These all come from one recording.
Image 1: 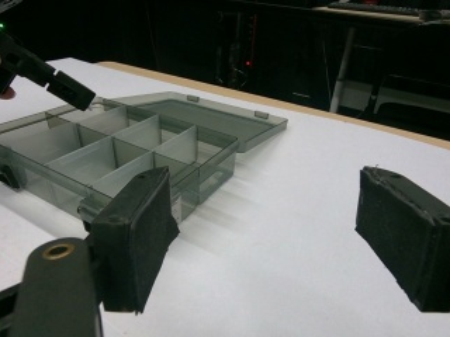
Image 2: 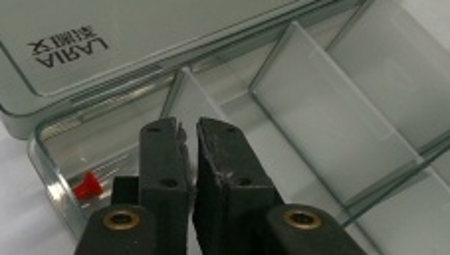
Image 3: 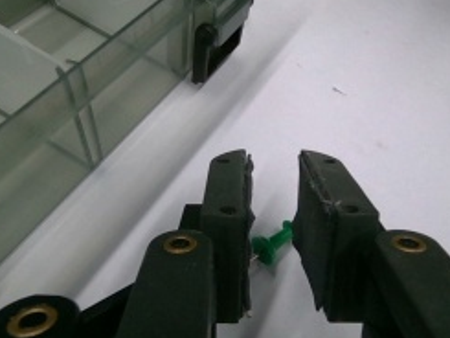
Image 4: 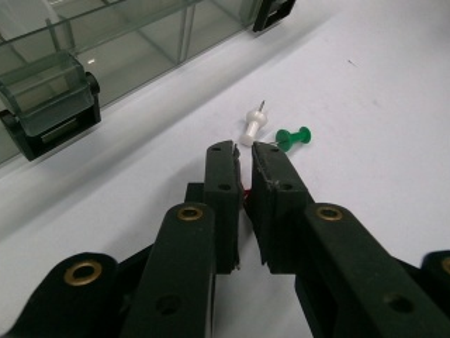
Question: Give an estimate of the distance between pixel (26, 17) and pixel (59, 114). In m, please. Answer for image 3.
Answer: around 0.085 m

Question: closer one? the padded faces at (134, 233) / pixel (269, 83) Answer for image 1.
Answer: the padded faces at (134, 233)

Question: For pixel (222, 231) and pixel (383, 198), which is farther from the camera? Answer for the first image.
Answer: pixel (222, 231)

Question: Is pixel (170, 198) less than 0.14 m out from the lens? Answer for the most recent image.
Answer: yes

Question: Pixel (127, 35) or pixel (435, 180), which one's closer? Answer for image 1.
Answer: pixel (435, 180)

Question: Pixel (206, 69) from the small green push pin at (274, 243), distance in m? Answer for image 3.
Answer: around 0.064 m

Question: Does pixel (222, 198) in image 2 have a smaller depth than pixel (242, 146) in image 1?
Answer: yes

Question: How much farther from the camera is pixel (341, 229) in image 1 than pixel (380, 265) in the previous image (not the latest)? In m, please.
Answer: 0.179 m

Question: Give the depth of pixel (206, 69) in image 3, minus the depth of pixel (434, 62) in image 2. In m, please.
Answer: -0.041 m

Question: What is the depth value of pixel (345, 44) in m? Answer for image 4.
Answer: around 0.174 m

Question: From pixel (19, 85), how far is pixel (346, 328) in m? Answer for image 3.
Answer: around 0.110 m

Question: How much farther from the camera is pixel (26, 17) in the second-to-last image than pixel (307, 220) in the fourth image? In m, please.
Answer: 0.088 m

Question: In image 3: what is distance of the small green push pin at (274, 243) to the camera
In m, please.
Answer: around 0.111 m

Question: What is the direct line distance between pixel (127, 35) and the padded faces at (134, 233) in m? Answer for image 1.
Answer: around 1.520 m

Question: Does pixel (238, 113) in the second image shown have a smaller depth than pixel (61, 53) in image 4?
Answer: no

